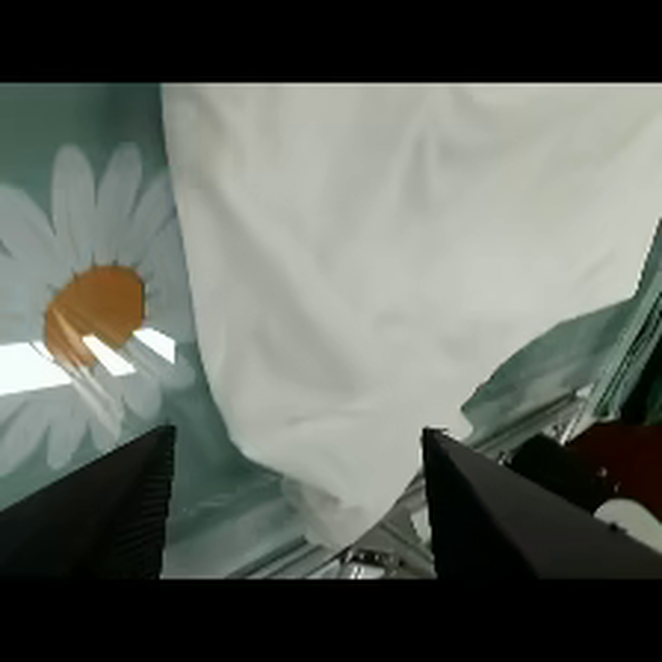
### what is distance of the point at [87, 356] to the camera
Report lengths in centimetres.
About 23.7 centimetres

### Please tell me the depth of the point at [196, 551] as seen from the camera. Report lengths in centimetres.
About 34.8 centimetres

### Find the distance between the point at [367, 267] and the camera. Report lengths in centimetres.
About 34.6 centimetres

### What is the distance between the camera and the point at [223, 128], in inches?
About 9.5 inches

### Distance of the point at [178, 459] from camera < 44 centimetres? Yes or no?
Yes

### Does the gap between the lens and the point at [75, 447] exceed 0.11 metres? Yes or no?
Yes

